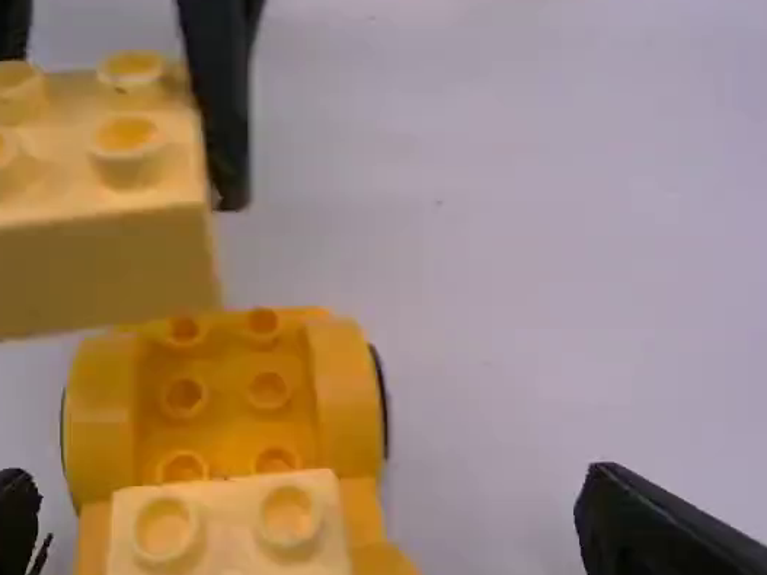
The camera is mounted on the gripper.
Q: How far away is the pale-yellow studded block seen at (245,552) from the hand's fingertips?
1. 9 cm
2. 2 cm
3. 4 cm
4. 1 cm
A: 2. 2 cm
